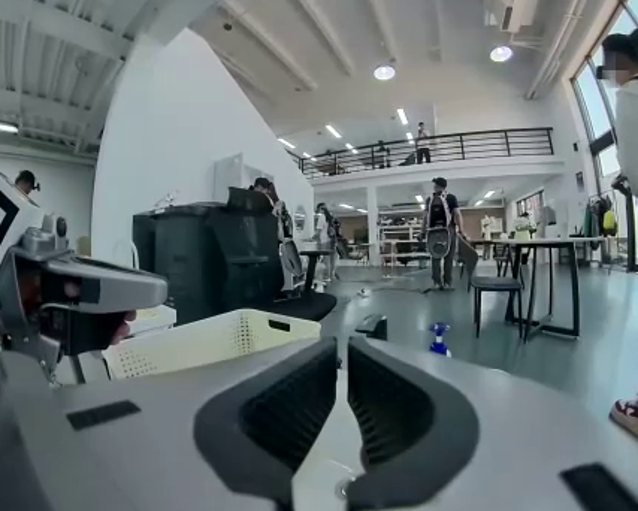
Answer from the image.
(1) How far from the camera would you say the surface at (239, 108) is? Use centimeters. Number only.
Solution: 299.4
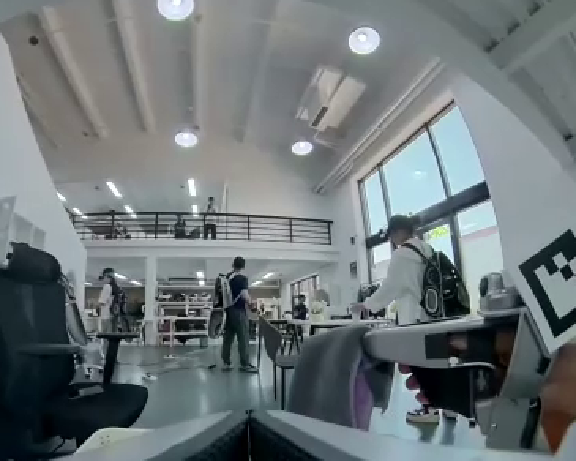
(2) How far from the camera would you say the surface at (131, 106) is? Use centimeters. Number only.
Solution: 537.9
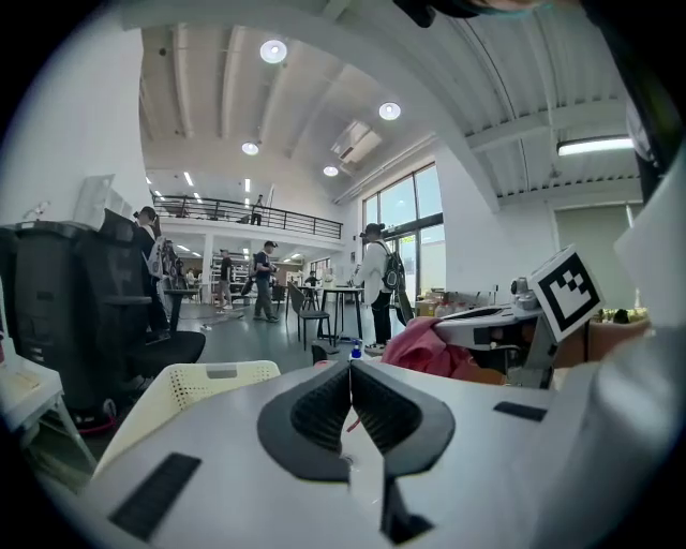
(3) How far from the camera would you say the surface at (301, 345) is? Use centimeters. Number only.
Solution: 194.1
